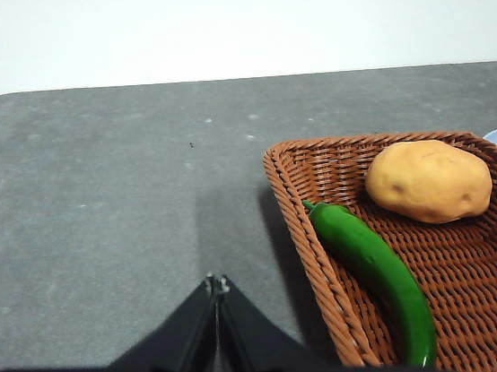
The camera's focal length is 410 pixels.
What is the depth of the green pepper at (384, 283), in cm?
27.3
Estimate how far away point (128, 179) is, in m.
0.432
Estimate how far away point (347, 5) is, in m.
0.691
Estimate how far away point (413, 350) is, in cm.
21.7
